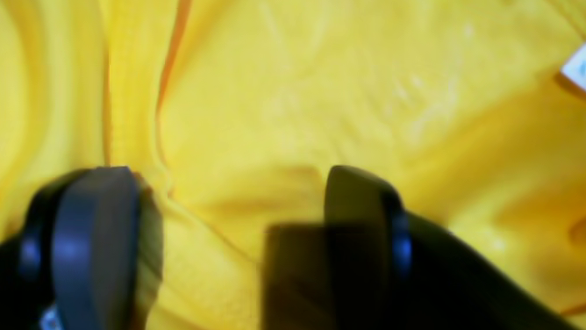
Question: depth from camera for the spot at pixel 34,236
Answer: I'd say 2.9 inches.

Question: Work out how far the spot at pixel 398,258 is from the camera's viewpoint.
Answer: 3.2 inches, roughly.

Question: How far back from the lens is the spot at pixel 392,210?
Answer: Its depth is about 3.4 inches.

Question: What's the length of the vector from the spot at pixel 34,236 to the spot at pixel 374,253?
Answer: Looks like 2.3 inches.

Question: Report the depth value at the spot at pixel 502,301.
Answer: Somewhere near 2.8 inches.

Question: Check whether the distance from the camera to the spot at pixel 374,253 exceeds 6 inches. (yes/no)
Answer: No

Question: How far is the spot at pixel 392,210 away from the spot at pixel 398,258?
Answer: I'd say 0.3 inches.

